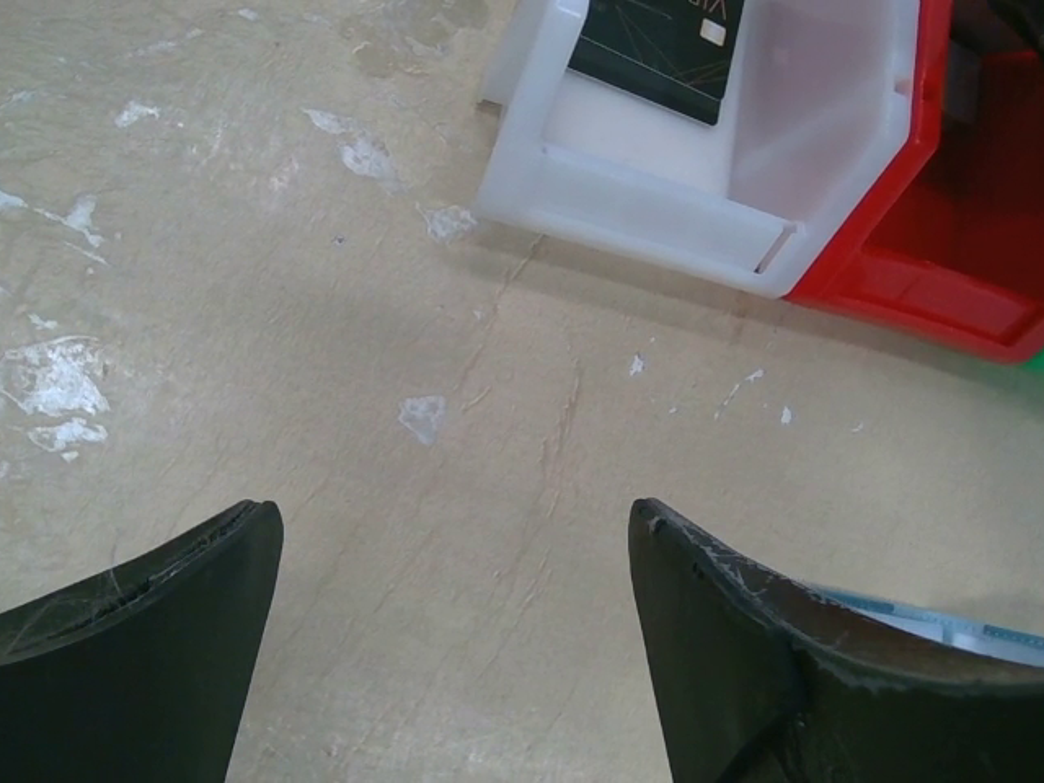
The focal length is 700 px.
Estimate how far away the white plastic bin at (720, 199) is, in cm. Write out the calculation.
Physical span ≈ 12.3 cm
Edges: (495, 148), (899, 148)
Span in the image = 899 − 495 = 404 px
Distance from the camera = focal length × physical span / span in the image = 700 × 12.3 / 404 = 21.3 cm
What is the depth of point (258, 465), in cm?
22.4
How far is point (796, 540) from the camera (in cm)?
28.4
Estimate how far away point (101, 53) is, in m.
0.219
